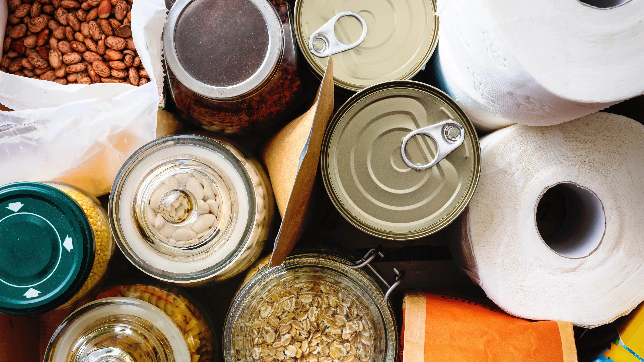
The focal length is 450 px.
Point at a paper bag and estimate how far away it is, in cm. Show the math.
Position in the image: (297, 165)
Opposite edges: (272, 265), (330, 57)
Span in the image = sqrt((330 - 272)**2 + (265 - 57)**2) = 216 px
Actual span ~ 10.1 cm
Distance from the camera = focal length * actual span / span in the image = 450 * 10.1 / 216 = 21.0 cm
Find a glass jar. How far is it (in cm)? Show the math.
Position in the image: (190, 208)
Opposite edges: (109, 207), (272, 210)
Span in the image = sqrt((272 - 109)**2 + (210 - 207)**2) = 163 px
Actual span ~ 8.1 cm
Distance from the camera = focal length * actual span / span in the image = 450 * 8.1 / 163 = 22.4 cm
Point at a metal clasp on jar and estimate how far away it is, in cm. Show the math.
Position in the image: (368, 264)
Opposite edges: (364, 256), (396, 286)
Span in the image = sqrt((396 - 364)**2 + (286 - 256)**2) = 44 px
Actual span ~ 2.5 cm
Distance from the camera = focal length * actual span / span in the image = 450 * 2.5 / 44 = 25.6 cm
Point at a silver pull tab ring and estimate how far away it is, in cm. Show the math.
Position in the image: (442, 139)
Opposite edges: (402, 158), (464, 128)
Span in the image = sqrt((464 - 402)**2 + (158 - 128)**2) = 69 px
Actual span ~ 3.3 cm
Distance from the camera = focal length * actual span / span in the image = 450 * 3.3 / 69 = 21.5 cm
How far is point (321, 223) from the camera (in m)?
0.322
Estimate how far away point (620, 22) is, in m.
0.184
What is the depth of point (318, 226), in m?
0.322
